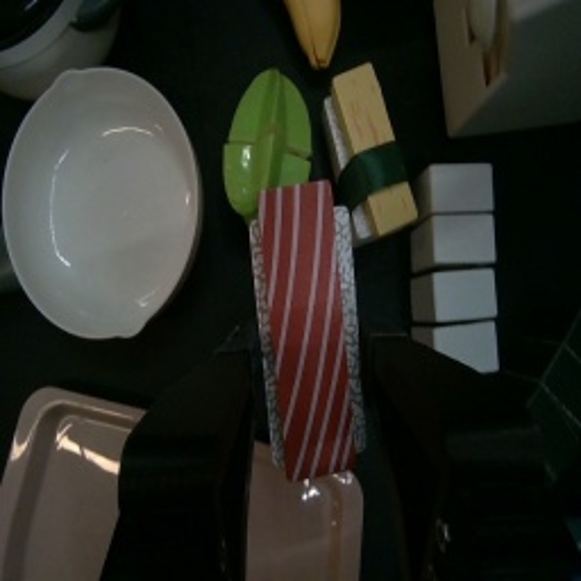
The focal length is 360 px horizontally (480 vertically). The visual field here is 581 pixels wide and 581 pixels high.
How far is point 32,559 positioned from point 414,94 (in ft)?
1.108

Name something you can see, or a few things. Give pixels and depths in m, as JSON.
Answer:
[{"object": "salmon sushi", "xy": [302, 325], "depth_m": 0.116}, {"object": "egg sushi", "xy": [366, 150], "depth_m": 0.212}, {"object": "bowl", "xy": [96, 200], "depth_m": 0.221}]

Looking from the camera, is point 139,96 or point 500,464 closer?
point 500,464

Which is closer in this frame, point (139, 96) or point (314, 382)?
point (314, 382)

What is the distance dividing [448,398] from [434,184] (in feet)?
0.483

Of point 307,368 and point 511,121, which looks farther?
point 511,121

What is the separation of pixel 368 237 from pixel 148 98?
0.141 m

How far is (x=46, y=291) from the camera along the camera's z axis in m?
0.194

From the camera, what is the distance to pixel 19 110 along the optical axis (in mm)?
240

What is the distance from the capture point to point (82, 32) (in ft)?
0.661

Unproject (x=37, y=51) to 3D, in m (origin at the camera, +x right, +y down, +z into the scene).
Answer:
(-0.138, -0.097, 0.191)

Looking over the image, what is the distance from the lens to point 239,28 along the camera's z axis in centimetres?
25.1

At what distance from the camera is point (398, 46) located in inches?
10.09

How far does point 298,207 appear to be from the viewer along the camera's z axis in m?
0.115

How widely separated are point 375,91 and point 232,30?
110 mm

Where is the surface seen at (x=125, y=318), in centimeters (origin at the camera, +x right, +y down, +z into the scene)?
(-9.5, 1.3, 20.3)

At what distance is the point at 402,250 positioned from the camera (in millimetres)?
242

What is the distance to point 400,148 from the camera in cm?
25.0
